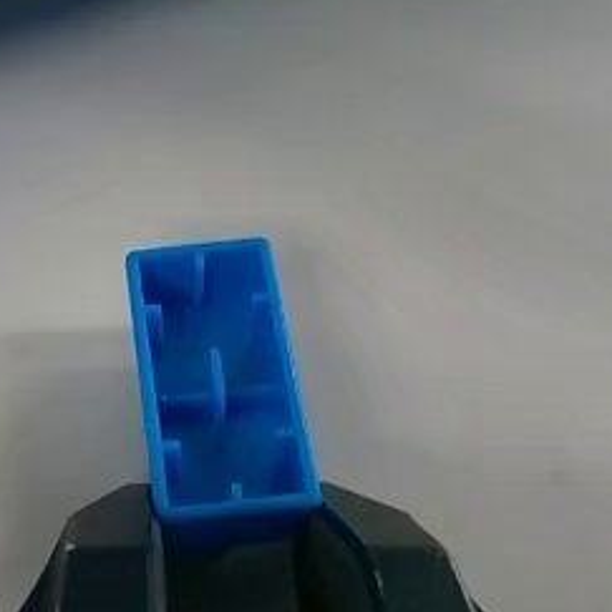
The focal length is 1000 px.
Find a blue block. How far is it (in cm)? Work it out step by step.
Position in the image: (225, 426)
Edge pixels: (141, 401), (296, 384)
Size in the image = √((296 - 141)² + (401 - 384)²) = 156 px
Real size ≈ 1.5 cm
Distance from the camera = focal length × real size / size in the image = 1000 × 1.5 / 156 = 9.6 cm
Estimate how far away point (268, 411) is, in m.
0.098
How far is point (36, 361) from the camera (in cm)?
10.6
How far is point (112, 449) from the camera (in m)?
0.102
